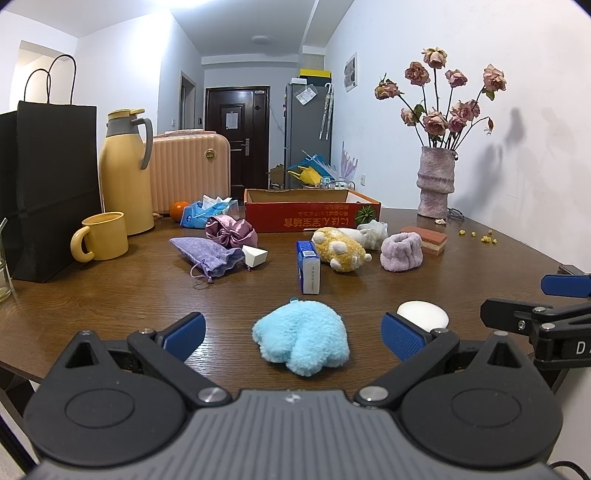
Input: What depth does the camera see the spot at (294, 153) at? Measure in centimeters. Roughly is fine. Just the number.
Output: 325
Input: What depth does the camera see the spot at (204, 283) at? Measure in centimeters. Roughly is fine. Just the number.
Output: 39
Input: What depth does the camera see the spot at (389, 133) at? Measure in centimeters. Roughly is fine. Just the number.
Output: 164
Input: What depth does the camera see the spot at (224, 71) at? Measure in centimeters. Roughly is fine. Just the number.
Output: 421
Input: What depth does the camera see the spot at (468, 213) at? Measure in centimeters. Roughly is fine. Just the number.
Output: 93
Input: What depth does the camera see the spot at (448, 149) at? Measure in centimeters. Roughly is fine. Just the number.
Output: 76
